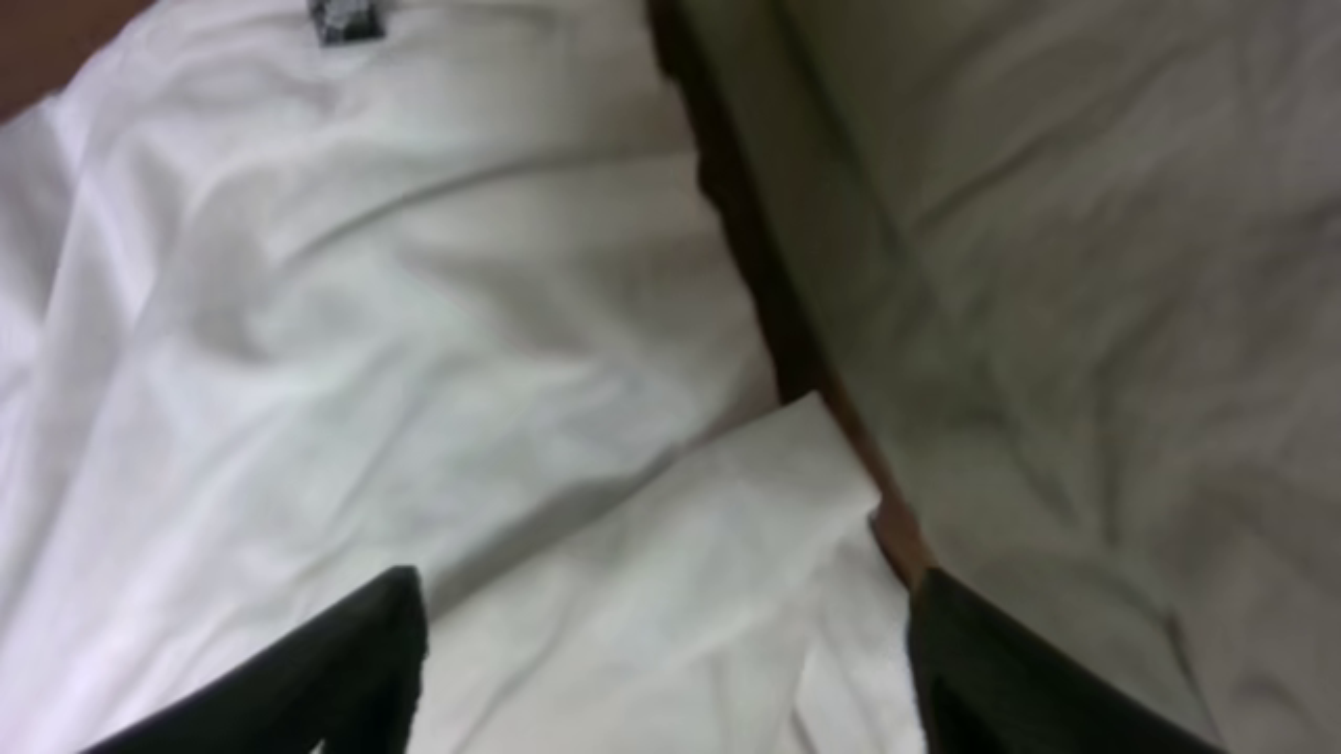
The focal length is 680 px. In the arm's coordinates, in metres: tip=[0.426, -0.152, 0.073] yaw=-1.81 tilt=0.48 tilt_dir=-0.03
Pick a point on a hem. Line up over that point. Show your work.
Hem: pixel (1048, 250)
Where the gripper would land: (699, 524)
Error right in the picture ≈ 0.082 m
Error up in the picture ≈ 0.067 m
Picture right, in the arm's axes = (cos(yaw), sin(yaw)) = (cos(-1.81), sin(-1.81)) = (-0.237, -0.972)
Picture up, in the arm's axes = (-sin(yaw), cos(yaw)) = (0.972, -0.237)
Move = error right · picture right + error up · picture up = 0.082 · (-0.237, -0.972) + 0.067 · (0.972, -0.237) = (0.046, -0.096) m
Target = tip + move = (0.426, -0.152) + (0.046, -0.096) = (0.472, -0.248) m
Length of the move = √(0.046² + (-0.096)²) = 0.106 m
Lined up already (within 0.02 m)? 0.106 ≥ 0.02, so no
